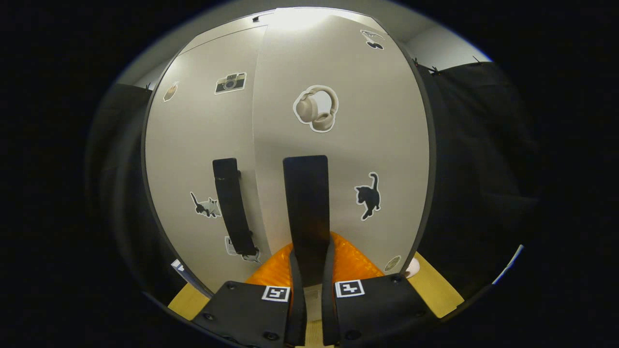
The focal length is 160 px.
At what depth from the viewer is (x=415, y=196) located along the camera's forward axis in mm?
174

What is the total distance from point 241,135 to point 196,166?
0.080 metres

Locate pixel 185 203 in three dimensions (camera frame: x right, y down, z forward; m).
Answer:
(-0.181, 0.043, 0.168)

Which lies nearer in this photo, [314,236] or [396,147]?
[314,236]

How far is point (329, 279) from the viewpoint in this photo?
2.76 inches

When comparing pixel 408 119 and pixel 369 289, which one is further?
pixel 408 119

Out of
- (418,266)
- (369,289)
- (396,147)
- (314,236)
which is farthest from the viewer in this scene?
(418,266)

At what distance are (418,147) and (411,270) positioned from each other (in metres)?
0.295

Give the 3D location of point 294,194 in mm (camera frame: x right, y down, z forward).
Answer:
(-11, 13, 107)

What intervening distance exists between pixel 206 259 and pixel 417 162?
361 millimetres

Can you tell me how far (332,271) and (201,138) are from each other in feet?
0.698

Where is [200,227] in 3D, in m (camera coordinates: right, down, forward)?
(-0.162, 0.084, 0.176)

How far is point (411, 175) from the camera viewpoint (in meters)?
0.167

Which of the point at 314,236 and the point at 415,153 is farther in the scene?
the point at 415,153

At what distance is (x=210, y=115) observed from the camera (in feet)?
0.510

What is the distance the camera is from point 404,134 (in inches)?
6.11

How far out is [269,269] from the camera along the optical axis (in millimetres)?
86

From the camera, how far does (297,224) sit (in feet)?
0.361

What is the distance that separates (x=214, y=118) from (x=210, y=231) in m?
0.177

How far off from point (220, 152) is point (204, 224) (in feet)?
0.393

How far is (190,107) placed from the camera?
14.7cm

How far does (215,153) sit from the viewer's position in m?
0.164

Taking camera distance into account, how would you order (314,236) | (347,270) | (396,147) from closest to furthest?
(347,270) → (314,236) → (396,147)
